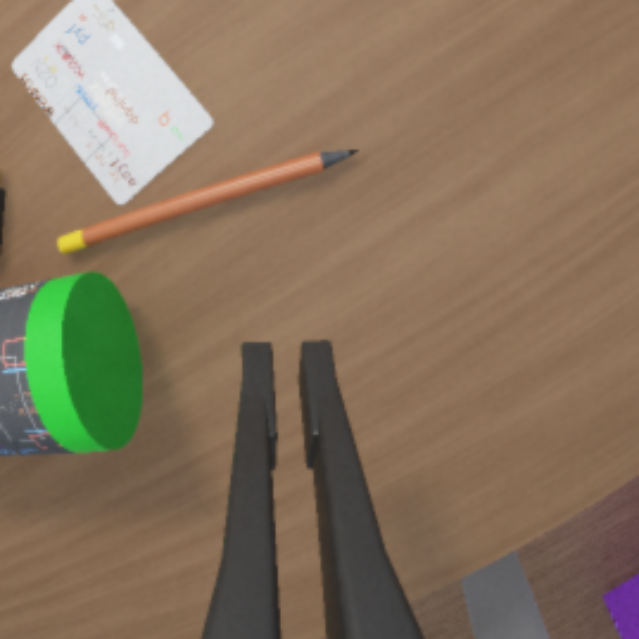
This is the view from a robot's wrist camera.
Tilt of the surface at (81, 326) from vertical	0 degrees
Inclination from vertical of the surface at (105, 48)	90 degrees
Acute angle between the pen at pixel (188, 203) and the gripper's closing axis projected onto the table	17 degrees
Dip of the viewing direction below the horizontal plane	74 degrees
